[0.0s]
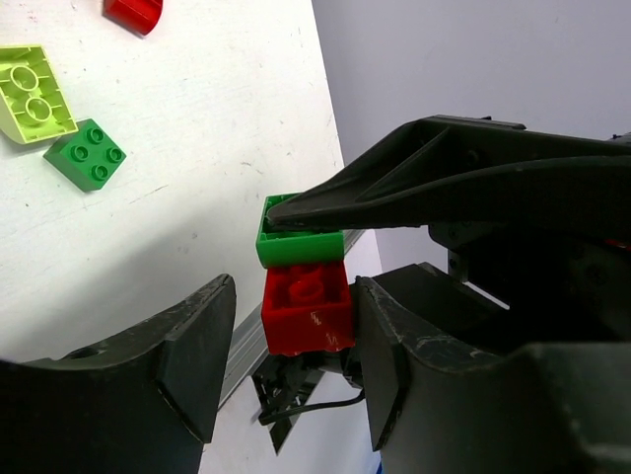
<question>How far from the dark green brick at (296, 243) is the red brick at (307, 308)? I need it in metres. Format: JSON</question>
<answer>{"value_m": 0.024}</answer>
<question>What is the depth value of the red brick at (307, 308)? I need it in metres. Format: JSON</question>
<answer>{"value_m": 0.134}</answer>
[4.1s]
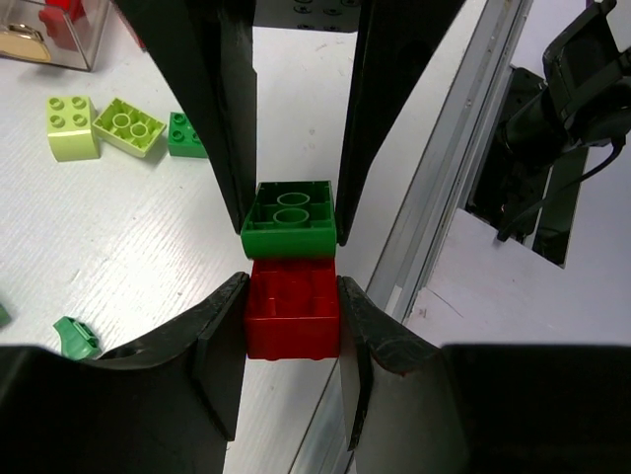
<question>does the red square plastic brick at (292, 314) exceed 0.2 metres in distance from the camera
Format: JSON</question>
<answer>{"value": false}</answer>
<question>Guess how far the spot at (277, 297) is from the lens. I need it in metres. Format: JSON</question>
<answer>{"value_m": 0.135}</answer>
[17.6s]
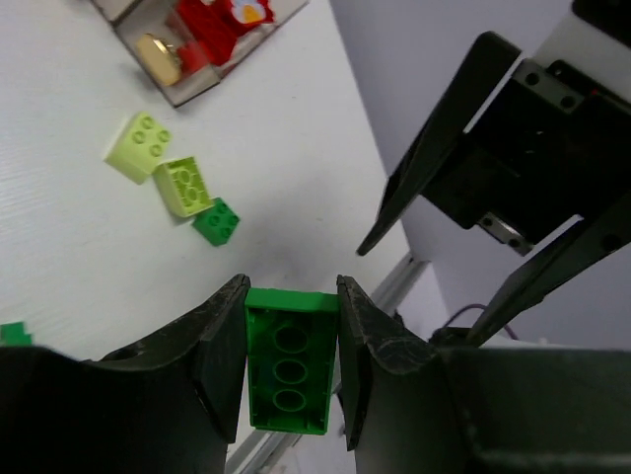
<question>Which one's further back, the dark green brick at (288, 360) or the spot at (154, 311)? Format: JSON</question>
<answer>{"value": "spot at (154, 311)"}</answer>
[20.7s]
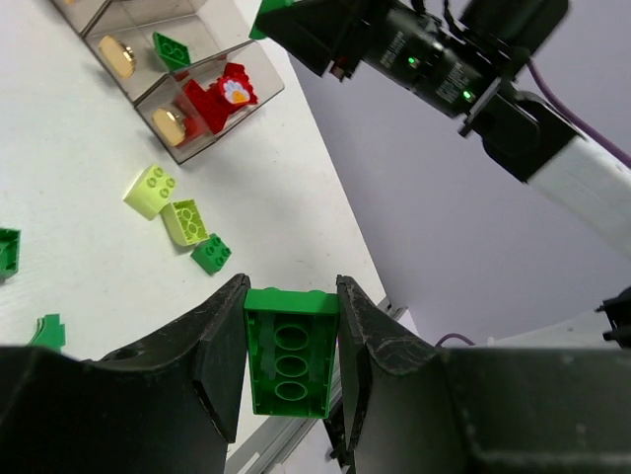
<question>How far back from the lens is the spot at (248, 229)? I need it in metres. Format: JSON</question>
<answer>{"value_m": 0.510}</answer>
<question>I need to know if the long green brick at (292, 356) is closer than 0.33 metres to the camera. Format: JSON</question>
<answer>{"value": true}</answer>
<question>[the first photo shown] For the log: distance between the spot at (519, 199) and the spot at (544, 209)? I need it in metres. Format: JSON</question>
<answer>{"value_m": 0.007}</answer>
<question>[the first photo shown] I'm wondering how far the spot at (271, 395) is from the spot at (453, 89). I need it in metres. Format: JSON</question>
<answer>{"value_m": 0.475}</answer>
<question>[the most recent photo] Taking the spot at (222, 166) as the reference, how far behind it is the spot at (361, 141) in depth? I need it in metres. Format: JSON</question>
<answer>{"value_m": 0.285}</answer>
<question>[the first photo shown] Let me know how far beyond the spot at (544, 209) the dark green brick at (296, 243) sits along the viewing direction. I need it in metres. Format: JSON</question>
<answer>{"value_m": 0.036}</answer>
